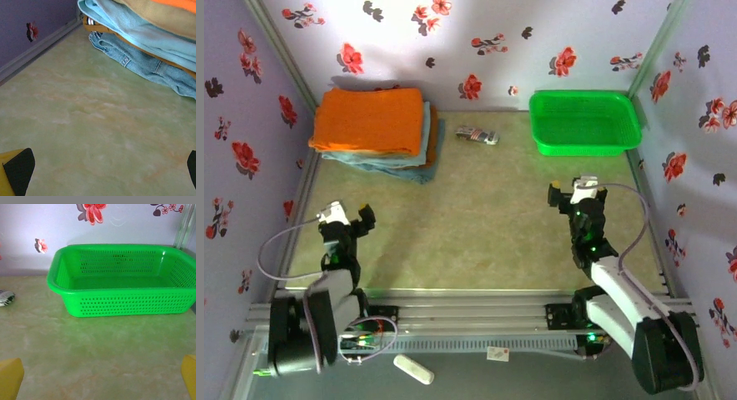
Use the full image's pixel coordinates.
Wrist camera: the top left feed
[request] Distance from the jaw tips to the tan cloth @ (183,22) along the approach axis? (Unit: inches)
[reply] 6 in from the fingertips.
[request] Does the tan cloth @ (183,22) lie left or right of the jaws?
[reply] Looks like right.
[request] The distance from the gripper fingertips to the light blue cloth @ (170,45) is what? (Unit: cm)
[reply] That's about 18 cm.
